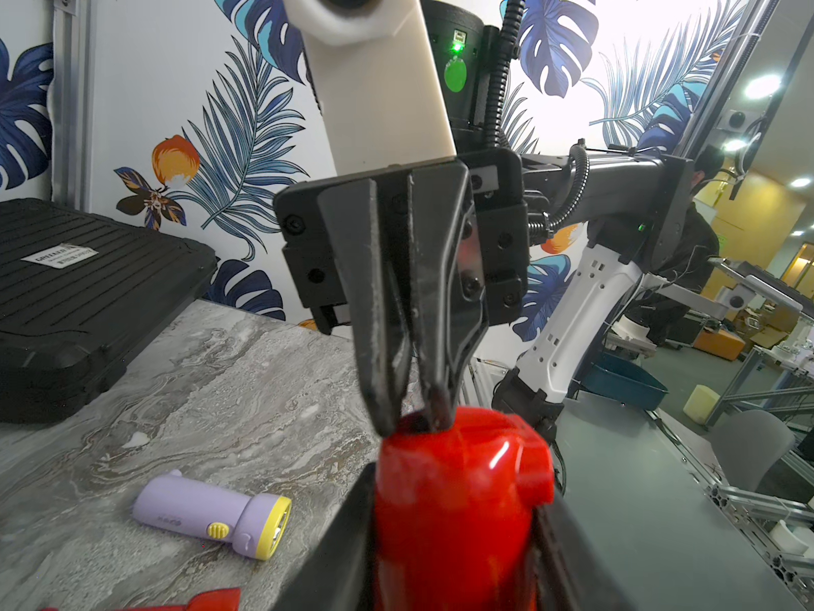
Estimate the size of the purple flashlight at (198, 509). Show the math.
True size: about 12.7 cm
Opposite edges: (139, 495), (283, 530)
Apparent size = sqrt((283 - 139)^2 + (530 - 495)^2) = 148 px
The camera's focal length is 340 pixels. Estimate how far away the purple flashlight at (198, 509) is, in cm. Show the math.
Depth = focal length * true size / apparent size = 340 * 12.7 / 148 = 29.2 cm
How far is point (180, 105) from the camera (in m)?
0.552
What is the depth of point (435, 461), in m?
0.068
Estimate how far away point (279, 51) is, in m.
0.542
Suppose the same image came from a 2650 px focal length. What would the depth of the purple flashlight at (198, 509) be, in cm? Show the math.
Depth = focal length * true size / apparent size = 2650 * 12.7 / 148 = 227.4 cm
